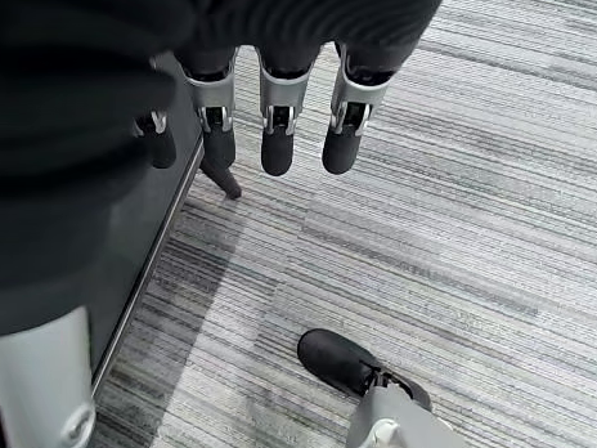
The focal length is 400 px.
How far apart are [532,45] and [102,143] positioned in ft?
2.460

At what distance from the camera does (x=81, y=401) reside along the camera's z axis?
0.081 meters

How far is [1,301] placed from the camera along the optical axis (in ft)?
0.196

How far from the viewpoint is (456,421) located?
1.790 ft

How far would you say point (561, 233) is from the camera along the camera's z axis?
23.54 inches

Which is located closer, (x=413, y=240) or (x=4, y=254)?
(x=4, y=254)

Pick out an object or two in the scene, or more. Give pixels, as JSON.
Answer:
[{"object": "grey floor", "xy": [498, 189]}]

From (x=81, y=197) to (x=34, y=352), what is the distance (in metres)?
0.030

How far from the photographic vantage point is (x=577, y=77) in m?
0.650

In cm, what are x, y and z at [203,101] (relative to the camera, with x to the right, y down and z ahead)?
(-3.4, -4.3, 14.5)

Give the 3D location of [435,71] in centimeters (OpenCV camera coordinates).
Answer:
(20.5, -22.9, 67.6)

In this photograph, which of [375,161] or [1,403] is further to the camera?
[375,161]

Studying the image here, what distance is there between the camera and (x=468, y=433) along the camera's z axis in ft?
1.777

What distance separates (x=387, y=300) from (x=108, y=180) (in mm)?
562

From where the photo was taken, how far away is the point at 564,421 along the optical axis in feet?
1.768

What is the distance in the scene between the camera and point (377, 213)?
62.8 cm

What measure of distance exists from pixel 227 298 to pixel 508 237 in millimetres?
408
